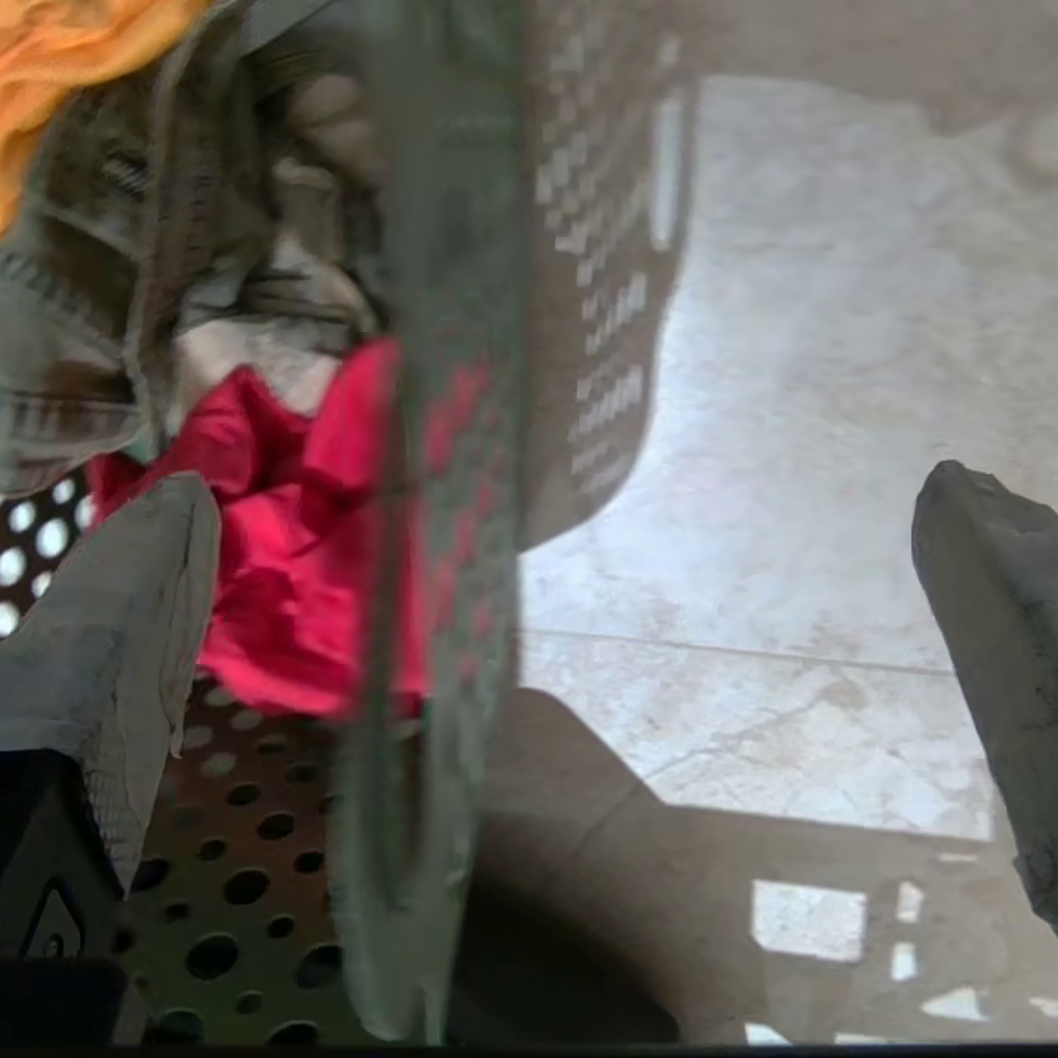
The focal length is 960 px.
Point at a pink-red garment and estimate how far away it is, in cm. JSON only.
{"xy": [289, 464], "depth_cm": 40.2}
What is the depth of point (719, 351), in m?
0.461
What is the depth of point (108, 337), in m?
0.376
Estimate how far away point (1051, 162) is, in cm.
40.7
